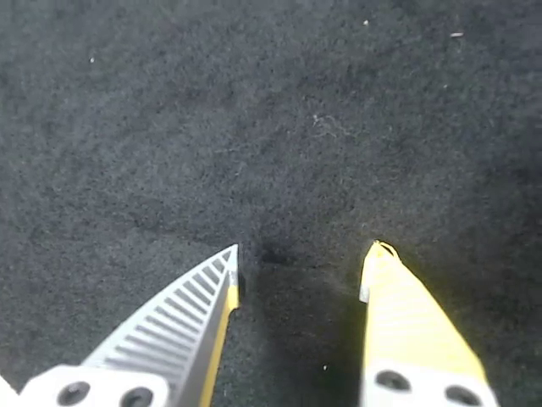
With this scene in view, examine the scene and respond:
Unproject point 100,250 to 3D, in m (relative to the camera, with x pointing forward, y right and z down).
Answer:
(0.137, -0.057, 0.018)

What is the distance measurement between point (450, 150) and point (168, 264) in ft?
0.327

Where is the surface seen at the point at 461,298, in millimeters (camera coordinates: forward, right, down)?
(124, 64, 32)

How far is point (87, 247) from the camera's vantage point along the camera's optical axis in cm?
13.7

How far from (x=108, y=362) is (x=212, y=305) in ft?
0.088

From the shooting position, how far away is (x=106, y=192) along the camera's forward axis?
134mm

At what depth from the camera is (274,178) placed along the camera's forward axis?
0.417 feet

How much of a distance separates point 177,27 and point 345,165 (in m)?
0.071

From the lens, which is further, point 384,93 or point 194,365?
point 384,93

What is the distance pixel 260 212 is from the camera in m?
0.129

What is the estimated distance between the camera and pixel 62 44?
0.429 feet

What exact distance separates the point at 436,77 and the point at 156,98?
8.9 centimetres

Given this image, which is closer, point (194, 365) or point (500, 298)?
point (194, 365)

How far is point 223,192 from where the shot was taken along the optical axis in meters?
0.129

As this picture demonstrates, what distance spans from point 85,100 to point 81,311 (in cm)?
7.5

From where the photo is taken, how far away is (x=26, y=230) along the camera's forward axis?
13.9cm

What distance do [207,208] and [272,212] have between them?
0.88 inches

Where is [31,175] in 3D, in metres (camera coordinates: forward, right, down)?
(0.137, -0.081, -0.008)

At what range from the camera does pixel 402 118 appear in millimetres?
121

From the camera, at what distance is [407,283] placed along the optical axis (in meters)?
0.104
